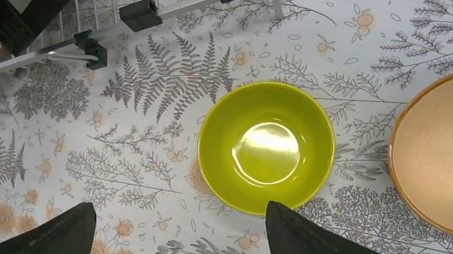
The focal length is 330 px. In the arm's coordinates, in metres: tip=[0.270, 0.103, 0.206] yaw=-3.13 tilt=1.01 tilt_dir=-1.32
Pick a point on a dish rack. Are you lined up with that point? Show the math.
Dish rack: at (87, 23)
Going straight down, the gripper lands at: (240, 203)
Error right in the picture ≈ -0.193 m
Error up in the picture ≈ 0.218 m
Picture right, in the arm's axes = (cos(yaw), sin(yaw)) = (cos(-3.13), sin(-3.13)) = (-1.000, -0.012)
Picture up, in the arm's axes = (-sin(yaw), cos(yaw)) = (0.012, -1.000)
Move = error right · picture right + error up · picture up = -0.193 · (-1.000, -0.012) + 0.218 · (0.012, -1.000) = (0.196, -0.216) m
Target = tip + move = (0.270, 0.103) + (0.196, -0.216) = (0.466, -0.113) m
Length of the move = √(0.196² + (-0.216)²) = 0.292 m
Lined up (within 0.02 m)? 0.292 ≥ 0.02, so no
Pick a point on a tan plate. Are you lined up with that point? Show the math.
Tan plate: at (422, 141)
Going straight down, the gripper lands at: (240, 203)
Error right in the picture ≈ 0.146 m
Error up in the picture ≈ 0.052 m
Picture right, in the arm's axes = (cos(yaw), sin(yaw)) = (cos(-3.13), sin(-3.13)) = (-1.000, -0.012)
Picture up, in the arm's axes = (-sin(yaw), cos(yaw)) = (0.012, -1.000)
Move = error right · picture right + error up · picture up = 0.146 · (-1.000, -0.012) + 0.052 · (0.012, -1.000) = (-0.145, -0.054) m
Target = tip + move = (0.270, 0.103) + (-0.145, -0.054) = (0.125, 0.049) m
Length of the move = √((-0.145)² + (-0.054)²) = 0.155 m
Lined up (within 0.02 m)? 0.155 ≥ 0.02, so no
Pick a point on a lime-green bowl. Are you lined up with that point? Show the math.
Lime-green bowl: at (265, 145)
Going straight down, the gripper lands at: (240, 203)
Error right in the picture ≈ 0.018 m
Error up in the picture ≈ 0.055 m
Picture right, in the arm's axes = (cos(yaw), sin(yaw)) = (cos(-3.13), sin(-3.13)) = (-1.000, -0.012)
Picture up, in the arm's axes = (-sin(yaw), cos(yaw)) = (0.012, -1.000)
Move = error right · picture right + error up · picture up = 0.018 · (-1.000, -0.012) + 0.055 · (0.012, -1.000) = (-0.017, -0.055) m
Target = tip + move = (0.270, 0.103) + (-0.017, -0.055) = (0.253, 0.048) m
Length of the move = √((-0.017)² + (-0.055)²) = 0.058 m
Lined up (within 0.02 m)? 0.058 ≥ 0.02, so no
